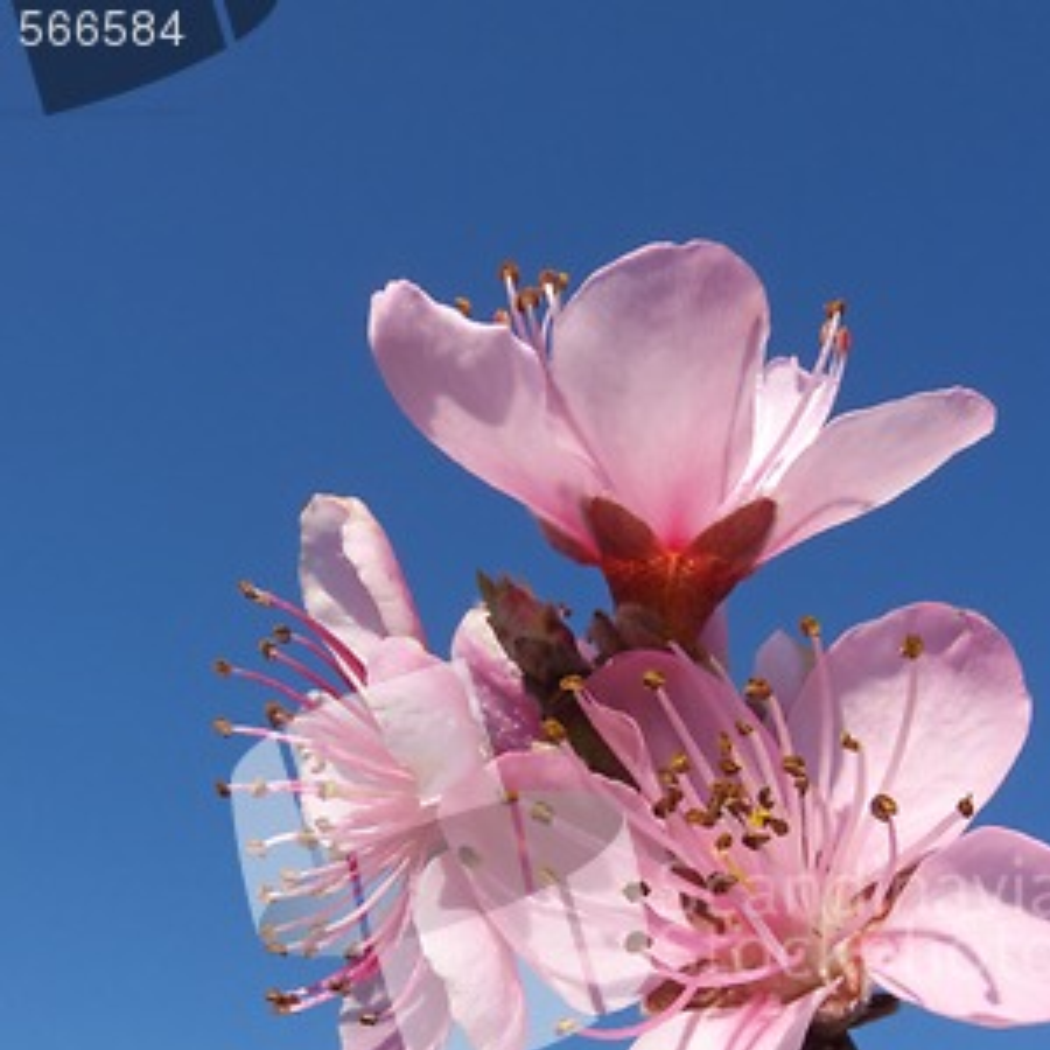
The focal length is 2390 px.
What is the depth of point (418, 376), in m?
0.141
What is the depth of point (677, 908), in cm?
14.9
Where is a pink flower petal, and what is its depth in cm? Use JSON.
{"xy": [666, 379], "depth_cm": 14.3}
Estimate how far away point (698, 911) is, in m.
0.149
